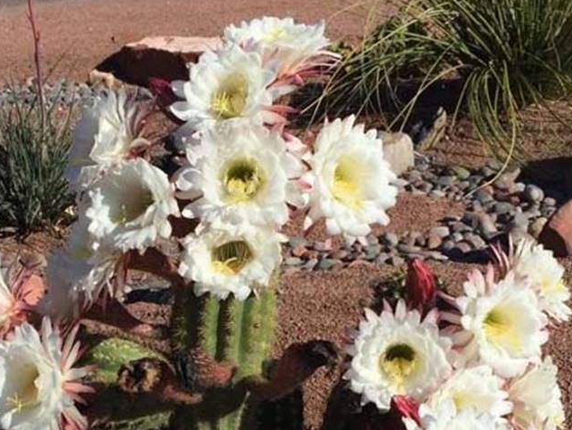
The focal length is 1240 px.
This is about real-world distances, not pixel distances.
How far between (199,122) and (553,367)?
87cm

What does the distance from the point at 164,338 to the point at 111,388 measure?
0.74 ft

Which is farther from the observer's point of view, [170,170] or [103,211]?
[170,170]

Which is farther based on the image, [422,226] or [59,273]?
[422,226]

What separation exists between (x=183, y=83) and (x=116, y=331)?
678 millimetres

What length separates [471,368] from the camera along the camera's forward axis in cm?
225

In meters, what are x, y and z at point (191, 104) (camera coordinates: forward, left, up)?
(2.18, 0.17, 0.19)

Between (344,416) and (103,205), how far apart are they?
68 centimetres

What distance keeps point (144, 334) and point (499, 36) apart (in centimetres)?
510

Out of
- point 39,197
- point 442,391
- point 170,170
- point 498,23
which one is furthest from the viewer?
point 498,23

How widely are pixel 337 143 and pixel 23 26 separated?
34.3 feet

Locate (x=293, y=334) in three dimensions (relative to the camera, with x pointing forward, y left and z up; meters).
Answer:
(4.27, -0.02, -0.41)

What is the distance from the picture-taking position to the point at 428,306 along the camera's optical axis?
7.88 ft

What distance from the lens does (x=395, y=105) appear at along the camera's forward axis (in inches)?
296

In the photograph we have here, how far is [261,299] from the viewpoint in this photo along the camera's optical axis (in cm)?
239

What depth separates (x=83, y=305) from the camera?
7.92 feet

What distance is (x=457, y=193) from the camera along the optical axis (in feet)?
21.8

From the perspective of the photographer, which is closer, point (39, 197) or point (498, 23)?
point (39, 197)

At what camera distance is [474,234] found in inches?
236

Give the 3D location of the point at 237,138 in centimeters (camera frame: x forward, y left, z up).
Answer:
(212, 8, 13)

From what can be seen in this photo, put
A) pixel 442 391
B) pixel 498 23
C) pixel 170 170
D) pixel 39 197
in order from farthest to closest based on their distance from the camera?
pixel 498 23 > pixel 39 197 > pixel 170 170 > pixel 442 391

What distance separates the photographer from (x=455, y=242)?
19.3 ft

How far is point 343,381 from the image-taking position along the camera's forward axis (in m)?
2.47
